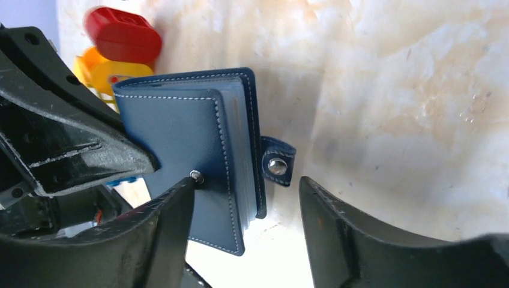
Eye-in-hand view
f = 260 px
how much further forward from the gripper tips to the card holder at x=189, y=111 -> 1.3 centimeters
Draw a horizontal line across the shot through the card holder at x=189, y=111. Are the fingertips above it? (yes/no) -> no
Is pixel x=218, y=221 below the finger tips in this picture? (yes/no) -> yes
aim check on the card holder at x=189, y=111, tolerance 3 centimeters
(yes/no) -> no
